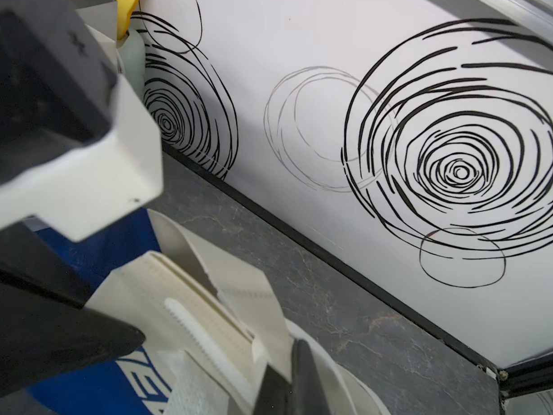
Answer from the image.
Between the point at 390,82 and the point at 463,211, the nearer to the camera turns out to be the point at 390,82.
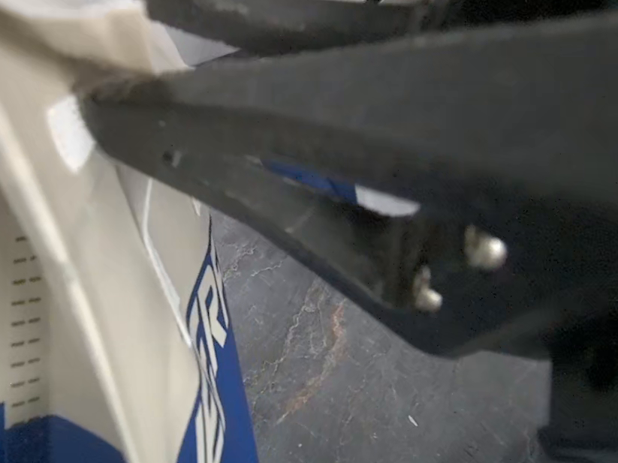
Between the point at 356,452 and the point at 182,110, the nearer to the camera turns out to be the point at 182,110.
